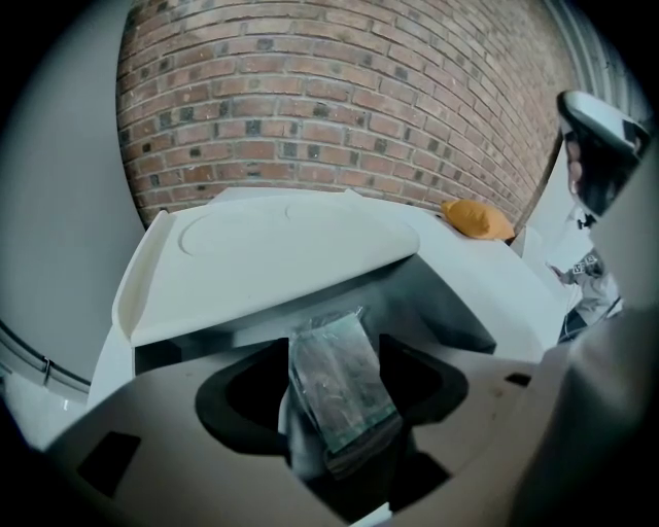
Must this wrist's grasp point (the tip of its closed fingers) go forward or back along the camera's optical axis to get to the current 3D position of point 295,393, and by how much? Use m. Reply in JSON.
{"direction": "back", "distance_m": 0.019}

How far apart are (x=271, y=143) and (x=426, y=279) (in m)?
0.471

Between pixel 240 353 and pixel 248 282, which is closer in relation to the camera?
pixel 240 353

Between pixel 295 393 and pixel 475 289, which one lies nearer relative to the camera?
pixel 295 393

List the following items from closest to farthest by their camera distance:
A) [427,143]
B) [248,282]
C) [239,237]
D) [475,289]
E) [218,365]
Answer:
[218,365], [248,282], [239,237], [475,289], [427,143]

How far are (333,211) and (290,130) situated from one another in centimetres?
34.8

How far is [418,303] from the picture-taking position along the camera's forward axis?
155 millimetres

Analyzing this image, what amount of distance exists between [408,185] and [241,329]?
2.018 ft

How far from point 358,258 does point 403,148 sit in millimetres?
497

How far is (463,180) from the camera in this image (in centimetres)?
49.2

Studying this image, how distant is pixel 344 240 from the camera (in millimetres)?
137

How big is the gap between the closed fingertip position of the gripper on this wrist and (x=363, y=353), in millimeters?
30

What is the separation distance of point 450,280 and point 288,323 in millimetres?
276

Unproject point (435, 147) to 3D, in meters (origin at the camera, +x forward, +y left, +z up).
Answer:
(0.398, -0.351, 0.395)

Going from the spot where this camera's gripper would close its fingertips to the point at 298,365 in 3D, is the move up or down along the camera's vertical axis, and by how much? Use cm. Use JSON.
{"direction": "down", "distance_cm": 2.6}

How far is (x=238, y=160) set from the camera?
34.9cm

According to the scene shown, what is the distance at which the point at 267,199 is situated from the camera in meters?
0.169

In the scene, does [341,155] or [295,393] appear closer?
[295,393]

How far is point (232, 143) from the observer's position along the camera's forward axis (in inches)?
12.36

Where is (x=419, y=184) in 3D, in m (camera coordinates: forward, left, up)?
(0.493, -0.323, 0.290)

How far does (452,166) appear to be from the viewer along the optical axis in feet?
1.470

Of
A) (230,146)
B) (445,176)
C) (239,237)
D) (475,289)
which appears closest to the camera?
(239,237)

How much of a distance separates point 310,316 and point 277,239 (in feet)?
0.260

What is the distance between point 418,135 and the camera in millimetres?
369

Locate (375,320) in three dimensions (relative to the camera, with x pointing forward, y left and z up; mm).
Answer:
(153, -45, -60)

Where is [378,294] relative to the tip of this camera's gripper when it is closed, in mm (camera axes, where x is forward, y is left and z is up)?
(65, -46, 16)

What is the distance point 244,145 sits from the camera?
0.328 meters
